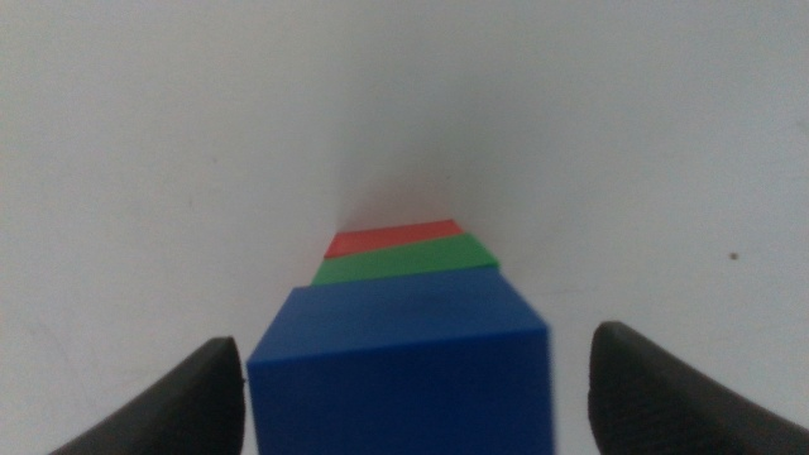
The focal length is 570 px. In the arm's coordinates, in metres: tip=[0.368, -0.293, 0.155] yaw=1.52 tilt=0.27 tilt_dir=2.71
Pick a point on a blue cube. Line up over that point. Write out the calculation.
Blue cube: pixel (400, 362)
Going straight down, the gripper lands at: (423, 376)
Error right in the image ≈ -0.004 m
Error up in the image ≈ 0.004 m
Image right, in the arm's axes = (cos(yaw), sin(yaw)) = (cos(1.52), sin(1.52)) = (0.051, 0.999)
Image up, in the arm's axes = (-sin(yaw), cos(yaw)) = (-0.999, 0.051)
Move = error right * image right + error up * image up = -0.004 * (0.051, 0.999) + 0.004 * (-0.999, 0.051) = (-0.004, -0.004) m
Target = tip + move = (0.368, -0.293) + (-0.004, -0.004) = (0.364, -0.297) m
Length of the move = sqrt((-0.004)^2 + (-0.004)^2) = 0.006 m
Lined up already (within 0.02 m)? 0.006 < 0.02, so yes
